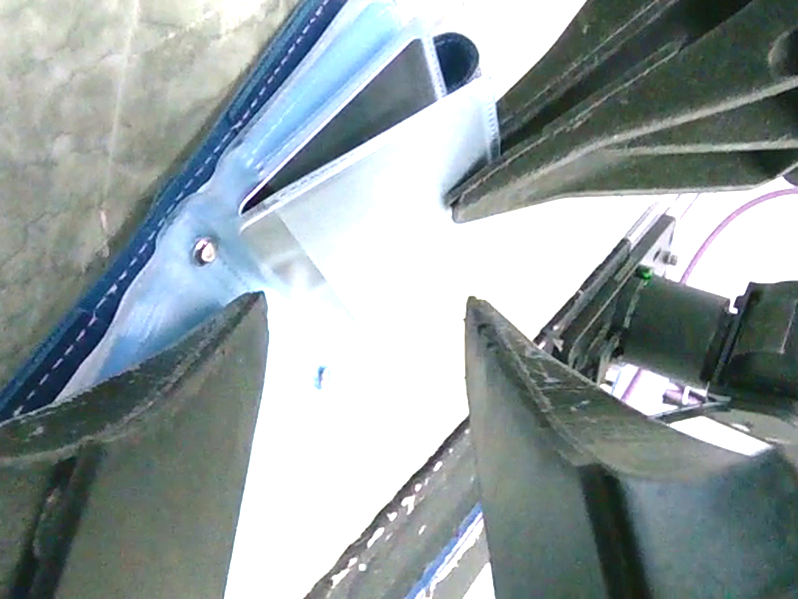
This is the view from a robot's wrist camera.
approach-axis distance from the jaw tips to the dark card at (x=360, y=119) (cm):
3
